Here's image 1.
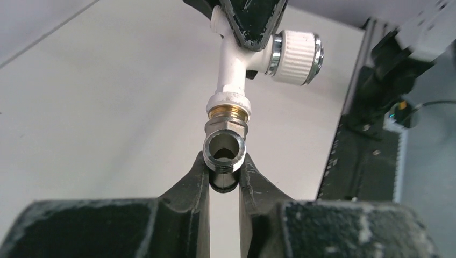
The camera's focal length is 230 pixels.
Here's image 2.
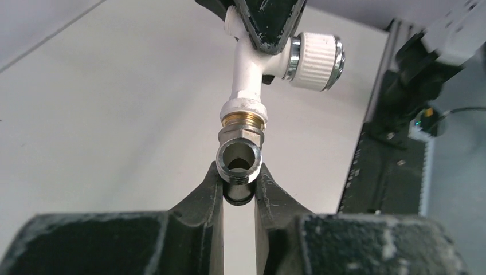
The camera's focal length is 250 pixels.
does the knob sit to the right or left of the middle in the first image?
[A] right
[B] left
A

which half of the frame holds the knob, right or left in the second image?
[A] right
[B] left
A

